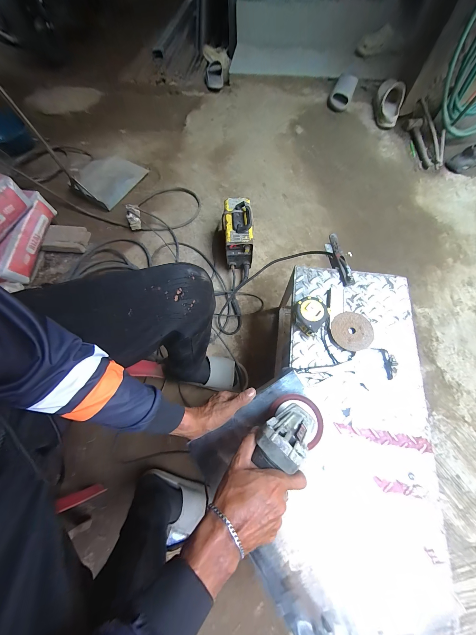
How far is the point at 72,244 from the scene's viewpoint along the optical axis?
0.934 m

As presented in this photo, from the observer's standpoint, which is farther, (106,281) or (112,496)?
(112,496)

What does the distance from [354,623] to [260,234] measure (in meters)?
1.096

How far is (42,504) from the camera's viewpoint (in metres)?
0.297

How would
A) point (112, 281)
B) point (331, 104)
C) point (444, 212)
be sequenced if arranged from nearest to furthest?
point (112, 281)
point (444, 212)
point (331, 104)

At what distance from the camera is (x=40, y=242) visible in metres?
0.877

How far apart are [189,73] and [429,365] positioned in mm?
2326

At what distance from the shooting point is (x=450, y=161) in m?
1.183

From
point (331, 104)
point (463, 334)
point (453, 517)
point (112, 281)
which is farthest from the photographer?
point (331, 104)

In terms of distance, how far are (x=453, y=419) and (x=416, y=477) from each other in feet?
1.585

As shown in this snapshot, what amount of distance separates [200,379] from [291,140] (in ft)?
4.461

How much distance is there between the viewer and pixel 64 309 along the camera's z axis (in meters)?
0.314

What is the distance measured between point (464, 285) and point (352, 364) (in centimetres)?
83.1

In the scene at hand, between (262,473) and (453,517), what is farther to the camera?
(453,517)

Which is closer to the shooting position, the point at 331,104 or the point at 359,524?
the point at 359,524

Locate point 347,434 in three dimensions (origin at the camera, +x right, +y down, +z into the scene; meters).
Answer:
(0.231, 0.247, 0.469)

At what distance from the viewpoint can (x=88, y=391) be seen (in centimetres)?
31.0

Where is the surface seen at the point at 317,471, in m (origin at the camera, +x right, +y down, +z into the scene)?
(0.155, 0.301, 0.435)

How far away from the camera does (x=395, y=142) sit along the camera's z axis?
1.217 metres

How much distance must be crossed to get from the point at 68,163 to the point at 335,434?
1616 millimetres

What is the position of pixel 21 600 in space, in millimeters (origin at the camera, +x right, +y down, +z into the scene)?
(-240, 313, 246)

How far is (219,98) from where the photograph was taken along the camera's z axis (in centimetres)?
133.3

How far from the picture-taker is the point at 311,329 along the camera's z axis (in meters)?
0.518
